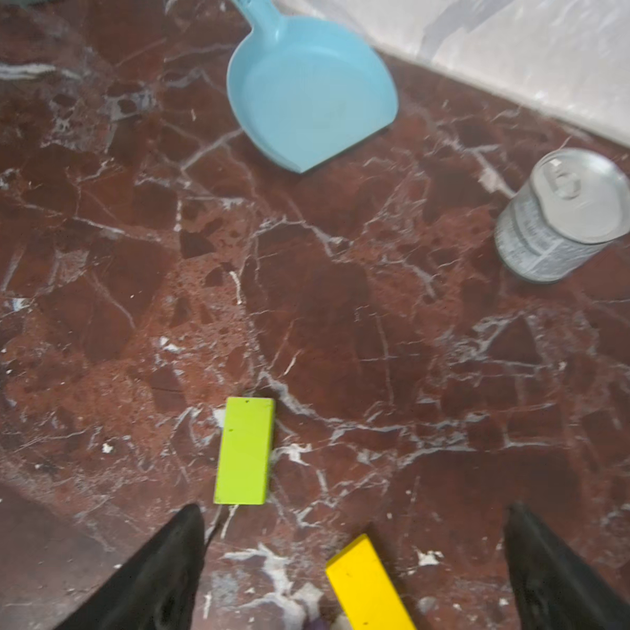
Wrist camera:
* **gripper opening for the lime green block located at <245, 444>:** 3.1 cm
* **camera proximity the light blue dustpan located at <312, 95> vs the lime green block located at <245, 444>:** the lime green block
